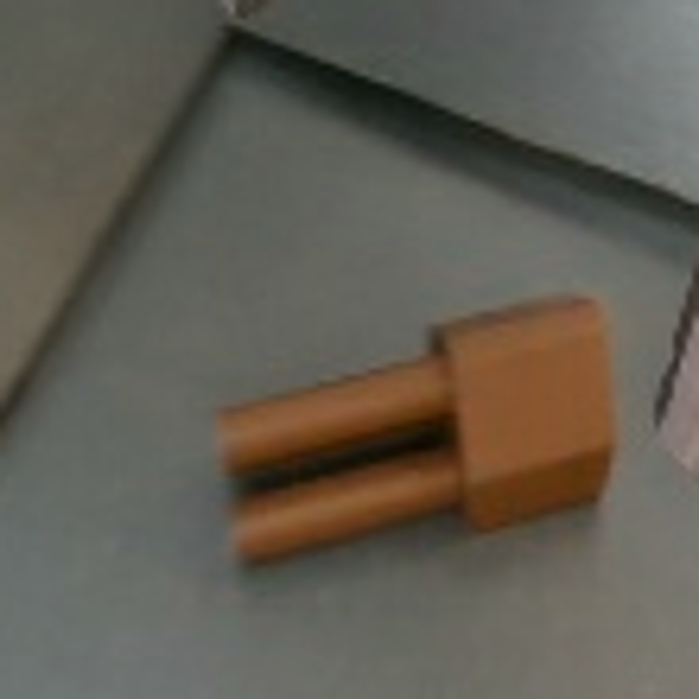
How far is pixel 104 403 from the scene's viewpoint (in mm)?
290

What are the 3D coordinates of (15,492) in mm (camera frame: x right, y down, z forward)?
(-91, 29, 277)

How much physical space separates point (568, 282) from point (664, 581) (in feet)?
0.258

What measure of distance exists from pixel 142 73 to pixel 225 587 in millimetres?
133

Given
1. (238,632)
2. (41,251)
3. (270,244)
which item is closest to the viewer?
(238,632)

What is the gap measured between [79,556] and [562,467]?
128 millimetres

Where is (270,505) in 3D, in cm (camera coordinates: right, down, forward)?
(-2.0, 3.0, 25.5)

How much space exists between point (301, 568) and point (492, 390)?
0.203 ft

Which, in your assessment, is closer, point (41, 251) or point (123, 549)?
point (123, 549)

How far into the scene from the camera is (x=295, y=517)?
0.253m

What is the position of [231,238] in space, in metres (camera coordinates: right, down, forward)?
(-0.037, -0.026, 0.317)

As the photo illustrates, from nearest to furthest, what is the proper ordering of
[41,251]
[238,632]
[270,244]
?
1. [238,632]
2. [41,251]
3. [270,244]

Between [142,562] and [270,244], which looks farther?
[270,244]

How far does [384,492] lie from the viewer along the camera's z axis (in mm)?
255

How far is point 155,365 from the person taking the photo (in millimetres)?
295

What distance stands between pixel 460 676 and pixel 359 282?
0.329 feet

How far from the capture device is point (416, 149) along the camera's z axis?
33.2 centimetres

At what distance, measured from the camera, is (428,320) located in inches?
11.79

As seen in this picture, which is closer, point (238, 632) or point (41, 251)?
point (238, 632)

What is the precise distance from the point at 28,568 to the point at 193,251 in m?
0.090

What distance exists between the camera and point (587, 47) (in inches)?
12.22

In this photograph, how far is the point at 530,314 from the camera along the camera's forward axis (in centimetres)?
25.4

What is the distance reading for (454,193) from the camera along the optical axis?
0.323 metres
